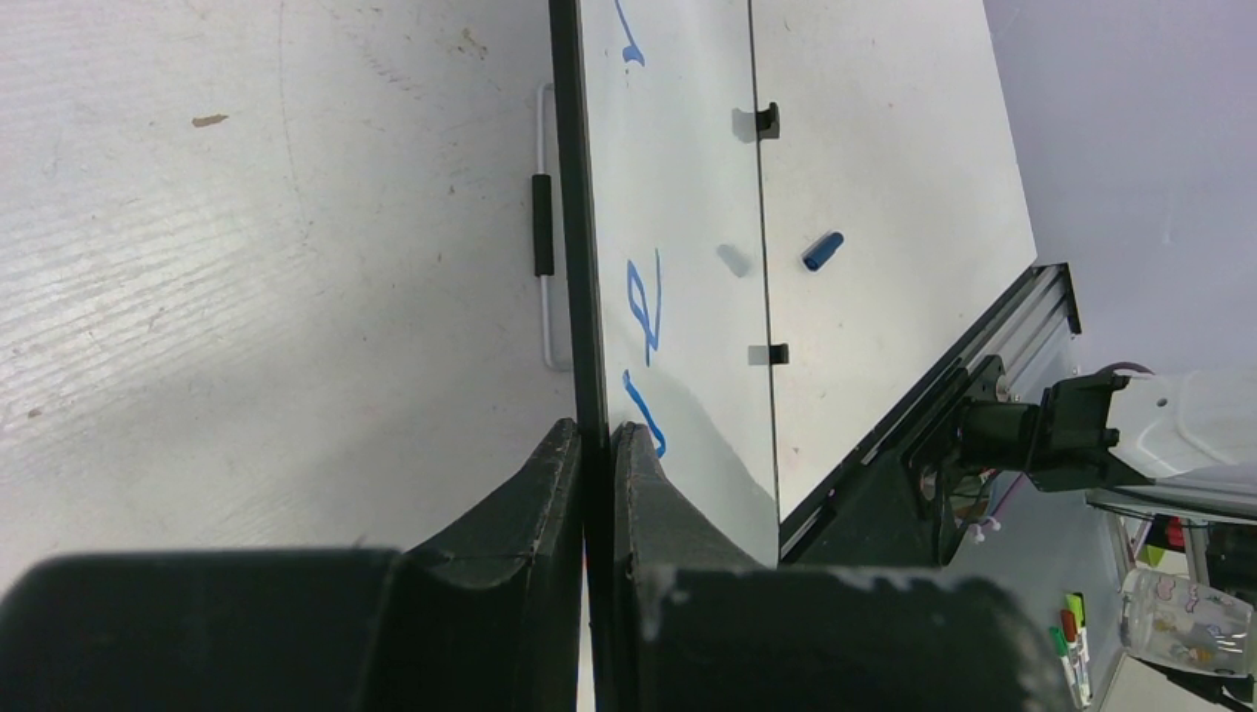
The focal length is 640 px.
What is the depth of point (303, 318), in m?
0.269
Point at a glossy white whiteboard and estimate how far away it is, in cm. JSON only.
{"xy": [669, 92], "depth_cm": 19.1}
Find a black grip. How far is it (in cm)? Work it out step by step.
Pixel: (543, 218)
Opposite edges: (540, 174), (544, 274)
Size in the image = √((544 − 540)² + (274 − 174)²) = 100 px
Actual size ≈ 5.3 cm
Distance from the camera = focal length × actual size / size in the image = 640 × 5.3 / 100 = 33.9 cm
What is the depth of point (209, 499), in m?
0.249
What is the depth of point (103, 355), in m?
0.230
